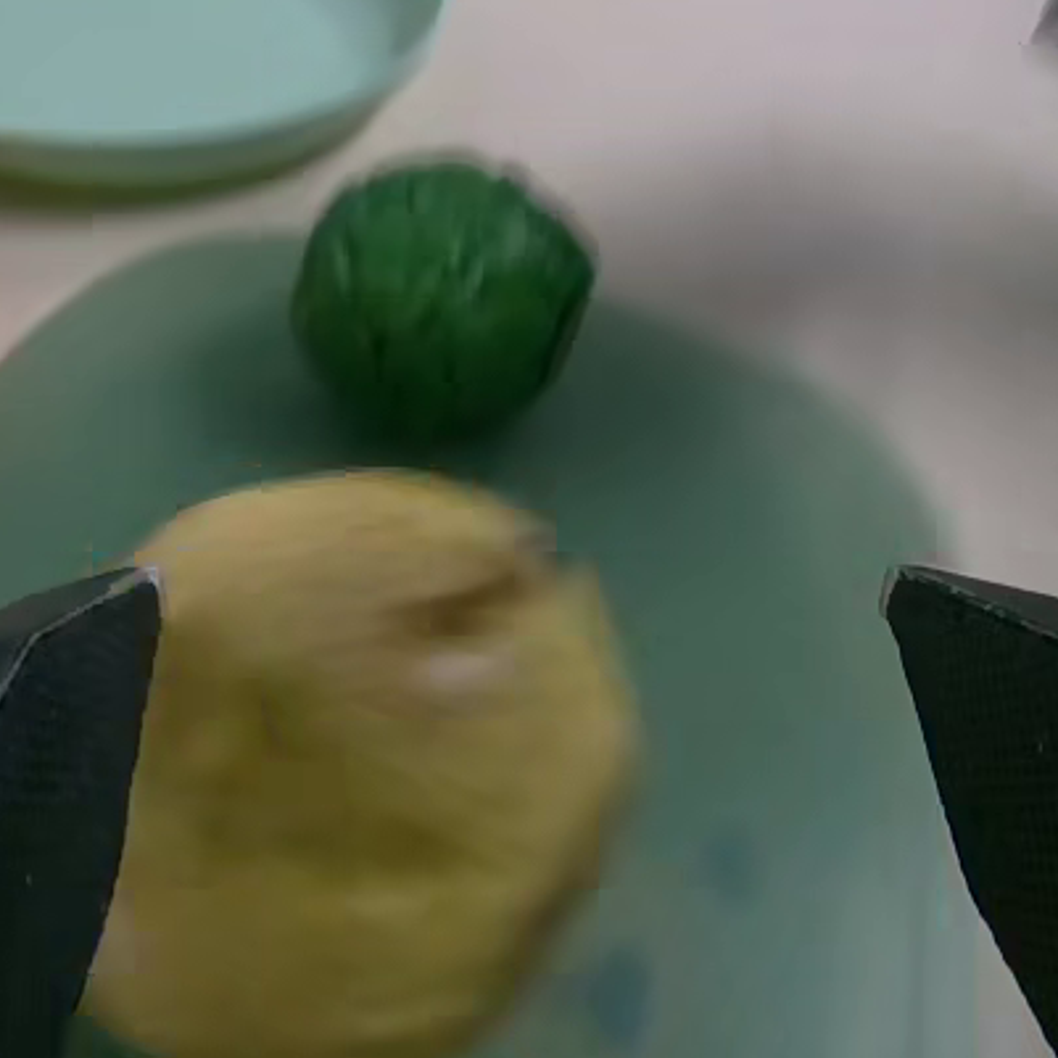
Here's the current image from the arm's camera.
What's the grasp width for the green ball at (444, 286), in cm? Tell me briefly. About 5.6cm across.
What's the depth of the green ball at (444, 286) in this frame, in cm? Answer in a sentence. It's roughly 19.0cm from the lens.
